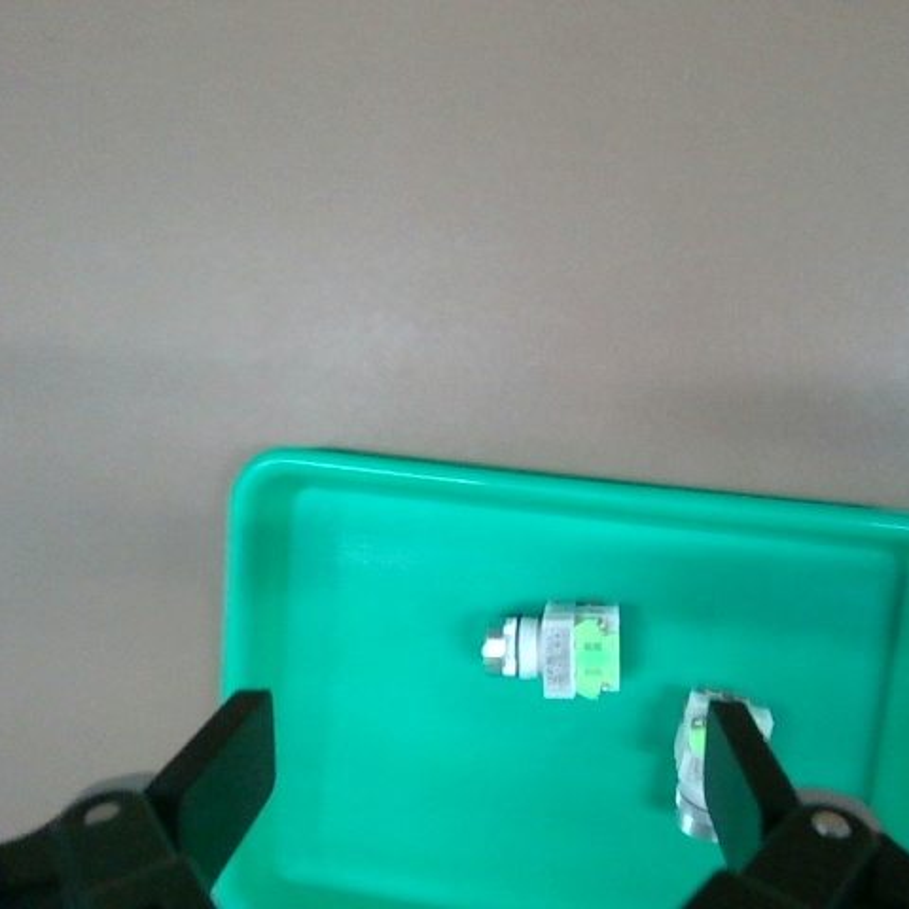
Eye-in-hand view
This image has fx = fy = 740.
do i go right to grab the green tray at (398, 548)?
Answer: No
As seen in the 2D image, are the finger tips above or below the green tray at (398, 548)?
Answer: Below
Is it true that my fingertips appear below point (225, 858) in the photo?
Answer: No
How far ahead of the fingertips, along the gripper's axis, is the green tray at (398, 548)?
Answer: 196 millimetres
